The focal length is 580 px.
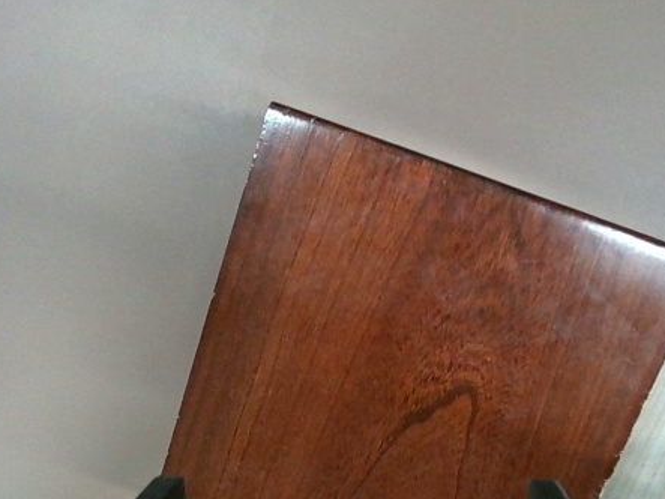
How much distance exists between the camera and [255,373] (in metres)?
0.345

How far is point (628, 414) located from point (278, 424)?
0.206 m

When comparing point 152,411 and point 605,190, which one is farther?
point 152,411

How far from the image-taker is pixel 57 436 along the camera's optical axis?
61.2 centimetres

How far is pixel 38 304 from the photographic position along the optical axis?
0.595 metres

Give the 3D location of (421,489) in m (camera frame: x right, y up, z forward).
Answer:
(0.053, -0.145, 0.339)

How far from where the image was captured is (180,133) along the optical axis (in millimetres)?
554

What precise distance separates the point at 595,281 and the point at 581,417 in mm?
80

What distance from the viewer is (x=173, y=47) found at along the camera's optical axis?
54.5cm

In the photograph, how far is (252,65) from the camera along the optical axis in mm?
537

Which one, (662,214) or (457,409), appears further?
(662,214)

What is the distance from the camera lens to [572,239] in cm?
30.9

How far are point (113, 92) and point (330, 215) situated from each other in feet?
1.071

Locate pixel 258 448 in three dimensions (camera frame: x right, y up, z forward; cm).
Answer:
(-4.4, -12.1, 35.1)

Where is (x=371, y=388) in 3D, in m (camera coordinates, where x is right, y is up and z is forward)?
(0.023, -0.081, 0.336)

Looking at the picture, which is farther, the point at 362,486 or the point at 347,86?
the point at 347,86

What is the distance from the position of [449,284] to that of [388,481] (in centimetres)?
12.6

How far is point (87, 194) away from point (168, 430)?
9.53 inches

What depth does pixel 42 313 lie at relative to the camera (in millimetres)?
596

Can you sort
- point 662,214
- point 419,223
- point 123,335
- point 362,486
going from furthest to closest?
point 123,335
point 662,214
point 362,486
point 419,223

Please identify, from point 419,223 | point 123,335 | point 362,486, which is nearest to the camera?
point 419,223

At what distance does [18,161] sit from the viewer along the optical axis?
57.9 cm

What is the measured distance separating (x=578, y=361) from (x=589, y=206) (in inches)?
9.20
